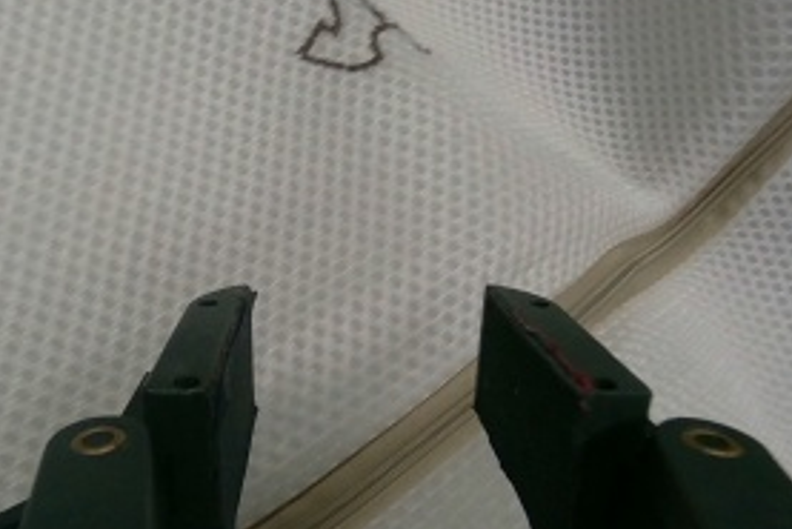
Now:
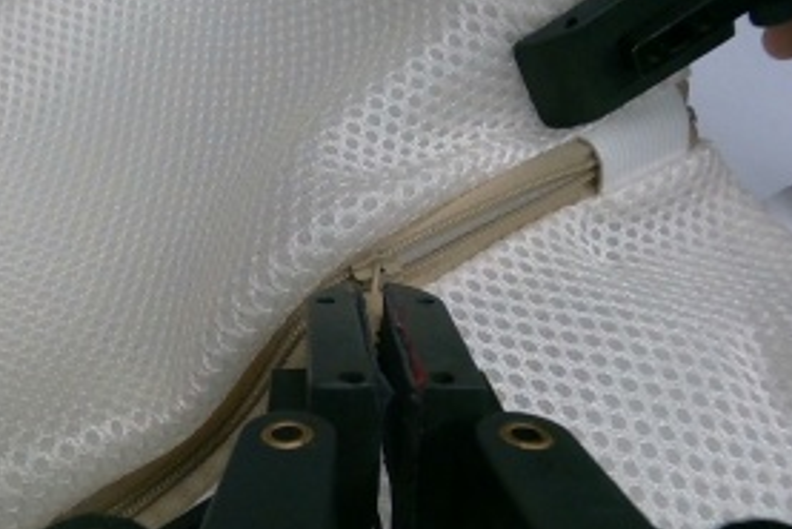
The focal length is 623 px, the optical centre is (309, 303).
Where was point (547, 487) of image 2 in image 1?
on the gripper
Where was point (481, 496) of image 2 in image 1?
on the gripper
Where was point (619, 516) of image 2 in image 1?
on the gripper
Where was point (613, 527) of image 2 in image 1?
on the gripper
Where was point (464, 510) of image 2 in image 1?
on the gripper
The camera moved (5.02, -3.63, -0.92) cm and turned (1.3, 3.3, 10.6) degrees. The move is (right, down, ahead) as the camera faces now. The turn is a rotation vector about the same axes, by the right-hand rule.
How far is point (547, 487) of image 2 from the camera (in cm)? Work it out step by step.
Match in image 1: it moves with the camera, so can't triangulate
Depth by eye: about 6.0 cm
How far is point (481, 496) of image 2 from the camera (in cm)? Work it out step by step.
Match in image 1: it moves with the camera, so can't triangulate
Depth by eye: about 6.7 cm
